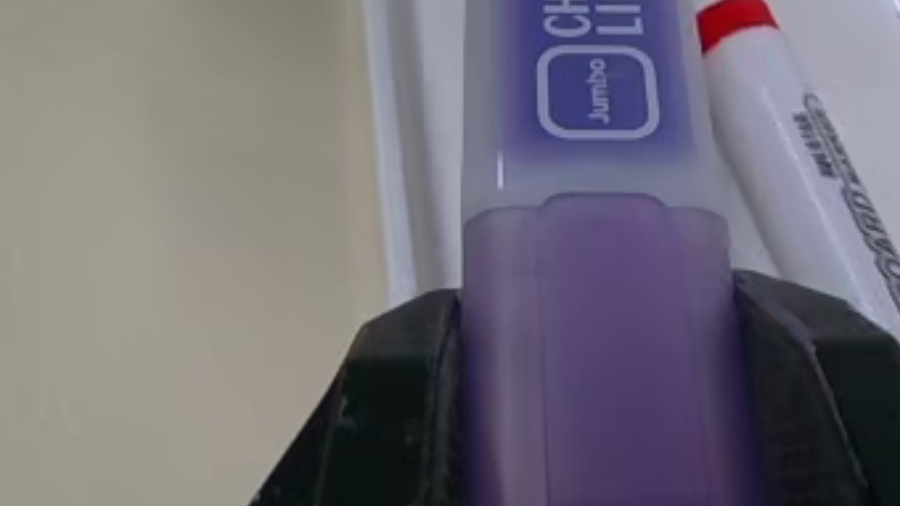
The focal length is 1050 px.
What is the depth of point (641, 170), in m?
0.099
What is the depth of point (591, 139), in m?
0.101
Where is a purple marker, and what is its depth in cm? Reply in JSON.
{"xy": [610, 446], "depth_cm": 8.3}
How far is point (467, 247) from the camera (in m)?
0.098
